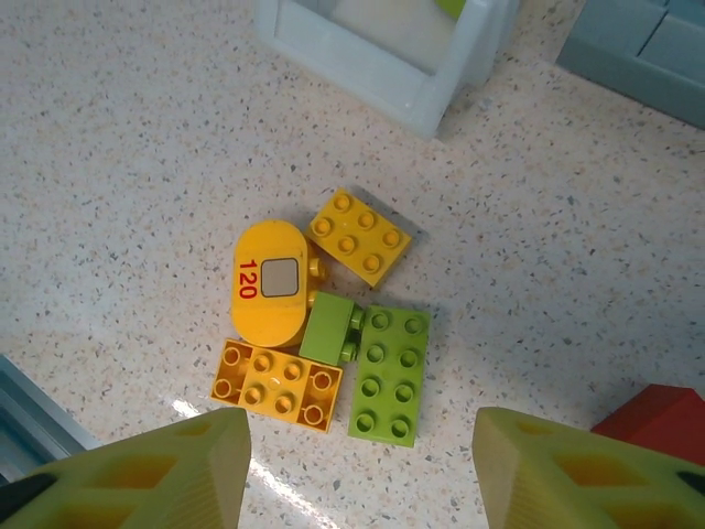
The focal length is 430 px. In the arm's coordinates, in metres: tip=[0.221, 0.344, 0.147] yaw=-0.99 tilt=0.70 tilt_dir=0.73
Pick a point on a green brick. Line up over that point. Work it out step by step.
Green brick: at (394, 333)
Going straight down, the gripper lands at: (392, 398)
Error right in the picture ≈ 0.002 m
Error up in the picture ≈ 0.030 m
Picture right, in the arm's axes = (cos(yaw), sin(yaw)) = (cos(-0.99), sin(-0.99)) = (0.549, -0.836)
Picture up, in the arm's axes = (-sin(yaw), cos(yaw)) = (0.836, 0.549)
Move = error right × picture right + error up × picture up = 0.002 × (0.549, -0.836) + 0.030 × (0.836, 0.549) = (0.026, 0.015) m
Target = tip + move = (0.221, 0.344) + (0.026, 0.015) = (0.247, 0.359) m
Length of the move = √(0.026² + 0.015²) = 0.030 m
Lined up before moving (within 0.02 m)? 0.030 ≥ 0.02, so no
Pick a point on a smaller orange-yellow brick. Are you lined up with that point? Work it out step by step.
Smaller orange-yellow brick: at (358, 237)
Going straight down, the gripper lands at: (392, 398)
Error right in the picture ≈ -0.015 m
Error up in the picture ≈ 0.079 m
Picture right, in the arm's axes = (cos(yaw), sin(yaw)) = (cos(-0.99), sin(-0.99)) = (0.549, -0.836)
Picture up, in the arm's axes = (-sin(yaw), cos(yaw)) = (0.836, 0.549)
Move = error right × picture right + error up × picture up = -0.015 × (0.549, -0.836) + 0.079 × (0.836, 0.549) = (0.058, 0.056) m
Target = tip + move = (0.221, 0.344) + (0.058, 0.056) = (0.279, 0.400) m
Length of the move = √(0.058² + 0.056²) = 0.081 m
Lined up (within 0.02 m)? 0.081 ≥ 0.02, so no
